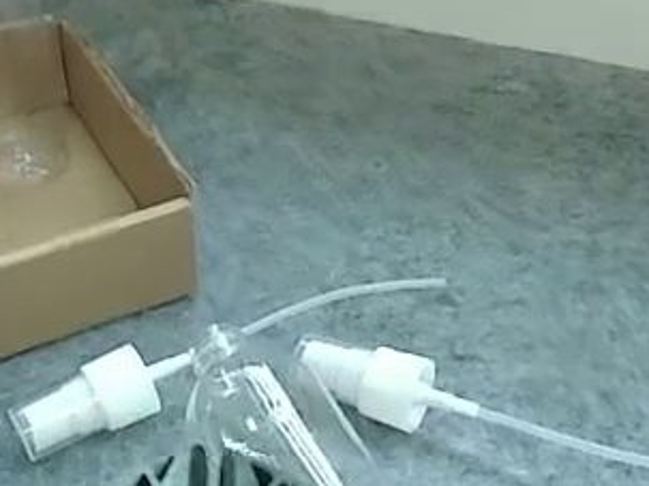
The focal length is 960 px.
Checking: how far is the spot at pixel (560, 223) from my camera right now? No need to be exact. Reply in plain English. I'd estimate 37 centimeters.
Which is nearer to us in this shot, the spot at pixel (127, 118) or the spot at pixel (590, 131)? Reply in plain English. It looks like the spot at pixel (127, 118) is nearer.
I need to know which is nearer the camera, the spot at pixel (572, 148) or the spot at pixel (585, 347). Reply in plain English. The spot at pixel (585, 347) is nearer the lens.
What's the range from the camera to the spot at pixel (266, 377)? No need to be exact. Reply in plain English. Roughly 31 centimeters from the viewpoint.
Estimate, in the real 3D scene, the distance from the spot at pixel (127, 118) to the spot at pixel (266, 377). No need to be exact. Reply in plain English. ~12 centimeters
Find the distance between the spot at pixel (639, 73) and the camera. No need to be exact. Reply in plain English. The depth is 45 centimeters.
What's the distance between the spot at pixel (585, 347) and the spot at pixel (560, 223)? No need to be exact. Reply in plain English. approx 7 centimeters
